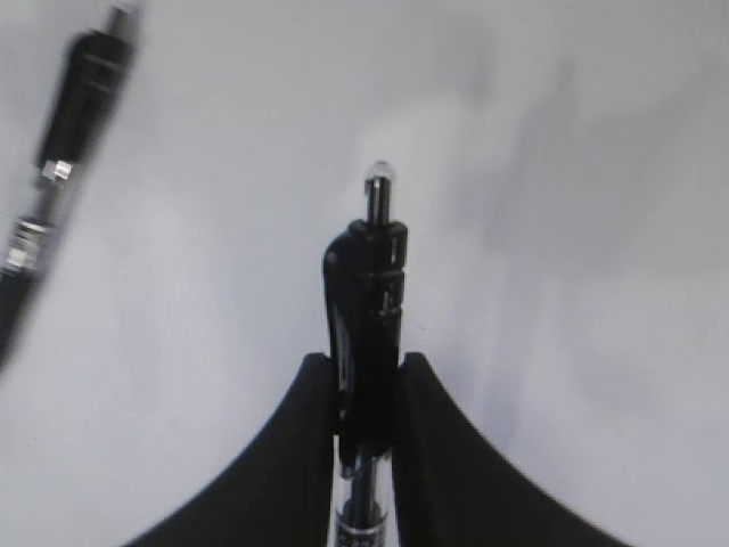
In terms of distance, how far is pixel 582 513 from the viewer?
0.781 ft

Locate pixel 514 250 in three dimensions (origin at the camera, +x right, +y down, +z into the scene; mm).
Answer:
(55, -1, 208)

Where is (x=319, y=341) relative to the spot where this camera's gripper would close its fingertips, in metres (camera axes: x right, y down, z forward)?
(-0.017, 0.008, 0.090)

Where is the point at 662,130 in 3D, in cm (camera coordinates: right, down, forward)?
(10.6, -4.4, 20.2)

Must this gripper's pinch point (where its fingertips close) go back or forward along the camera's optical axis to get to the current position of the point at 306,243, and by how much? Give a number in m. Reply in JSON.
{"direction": "forward", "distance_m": 0.081}

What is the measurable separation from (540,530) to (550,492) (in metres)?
0.195

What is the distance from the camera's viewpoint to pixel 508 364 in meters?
0.219

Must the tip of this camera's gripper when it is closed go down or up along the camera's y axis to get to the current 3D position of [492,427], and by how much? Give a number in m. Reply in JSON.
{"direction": "down", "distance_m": 0.045}

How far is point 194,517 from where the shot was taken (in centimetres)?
6.5

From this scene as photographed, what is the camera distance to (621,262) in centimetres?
21.3

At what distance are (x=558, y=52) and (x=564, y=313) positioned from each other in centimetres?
9.5

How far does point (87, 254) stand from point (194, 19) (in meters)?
0.088

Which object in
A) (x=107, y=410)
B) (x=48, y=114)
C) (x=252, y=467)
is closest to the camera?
(x=252, y=467)

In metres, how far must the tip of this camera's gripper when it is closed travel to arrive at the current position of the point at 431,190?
0.096

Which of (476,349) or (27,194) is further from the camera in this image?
(476,349)

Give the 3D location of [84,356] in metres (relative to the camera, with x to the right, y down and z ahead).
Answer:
(-0.102, 0.038, 0.204)

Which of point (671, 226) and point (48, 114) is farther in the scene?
point (671, 226)

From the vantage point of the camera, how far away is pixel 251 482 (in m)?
0.073

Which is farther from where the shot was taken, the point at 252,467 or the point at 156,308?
the point at 156,308

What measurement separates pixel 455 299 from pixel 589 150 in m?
0.072

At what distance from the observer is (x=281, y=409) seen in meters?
0.093

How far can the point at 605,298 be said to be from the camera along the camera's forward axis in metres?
0.216

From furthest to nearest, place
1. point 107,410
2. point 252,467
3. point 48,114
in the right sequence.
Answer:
point 107,410
point 48,114
point 252,467

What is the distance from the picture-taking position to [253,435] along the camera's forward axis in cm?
21.7

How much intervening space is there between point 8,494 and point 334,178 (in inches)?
6.83

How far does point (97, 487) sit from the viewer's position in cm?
21.7
